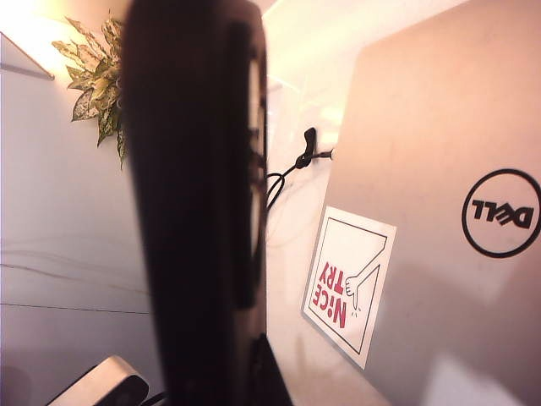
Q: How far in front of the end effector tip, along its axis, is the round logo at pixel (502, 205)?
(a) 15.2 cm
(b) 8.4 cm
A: b
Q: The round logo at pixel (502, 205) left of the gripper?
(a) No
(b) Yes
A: a
